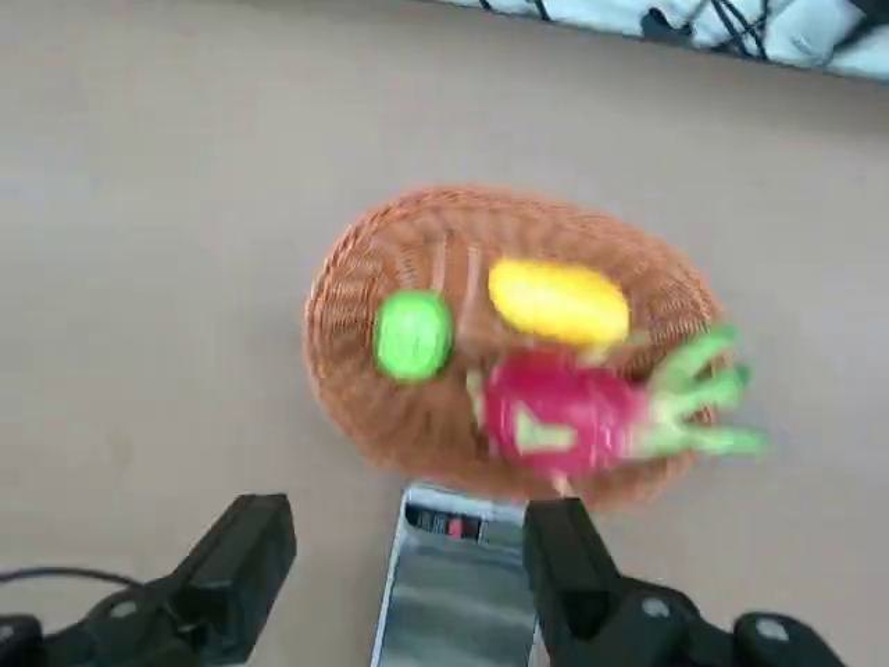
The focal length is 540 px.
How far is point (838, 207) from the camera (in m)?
0.477
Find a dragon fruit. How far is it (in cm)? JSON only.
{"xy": [560, 416], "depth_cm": 38.0}
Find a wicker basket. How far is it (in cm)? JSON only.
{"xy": [436, 236], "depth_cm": 47.0}
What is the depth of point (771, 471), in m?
0.502
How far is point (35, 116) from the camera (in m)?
0.486
